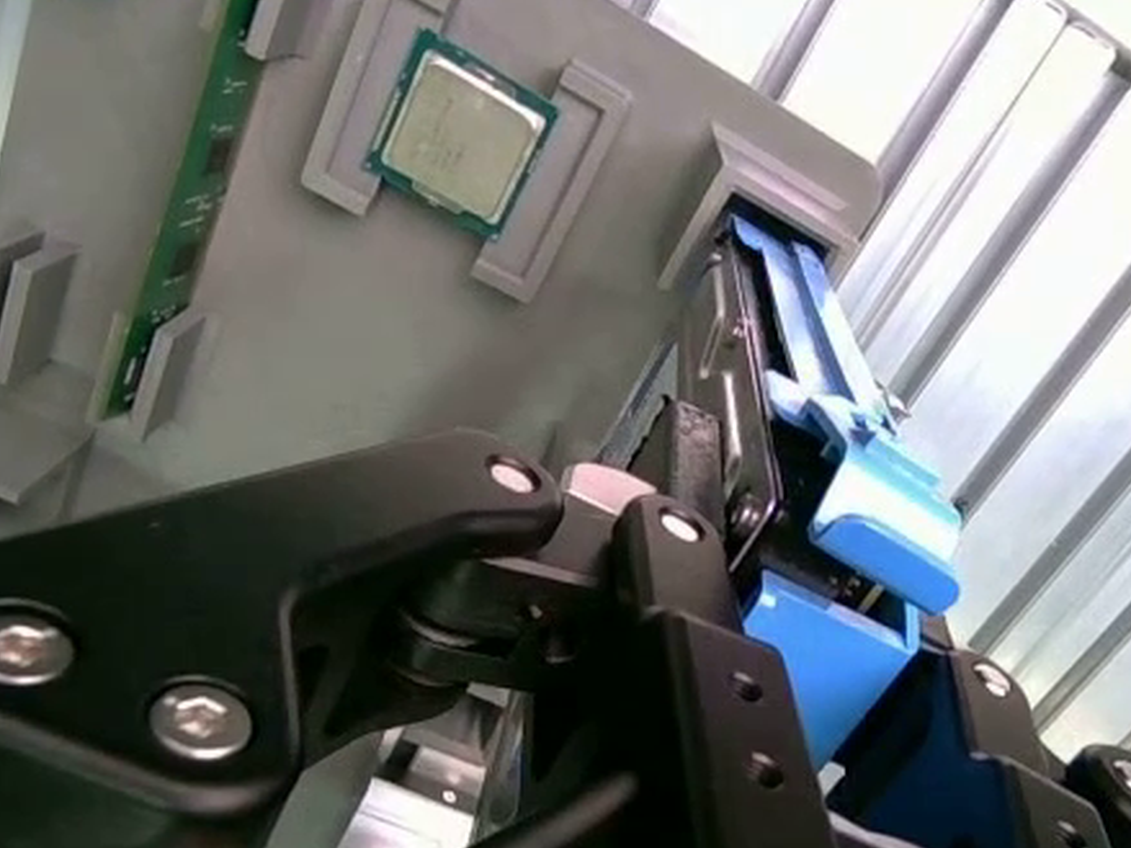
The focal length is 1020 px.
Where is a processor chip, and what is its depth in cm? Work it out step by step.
Pixel: (462, 132)
Opposite edges: (392, 101), (530, 170)
Apparent span = √((530 − 392)² + (170 − 101)²) = 154 px
Physical span ≈ 3.6 cm
Depth = focal length × physical span ÷ apparent span = 1020 × 3.6 ÷ 154 = 23.8 cm
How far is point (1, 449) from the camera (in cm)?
27.9
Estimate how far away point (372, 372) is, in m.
0.295
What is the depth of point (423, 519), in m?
0.096
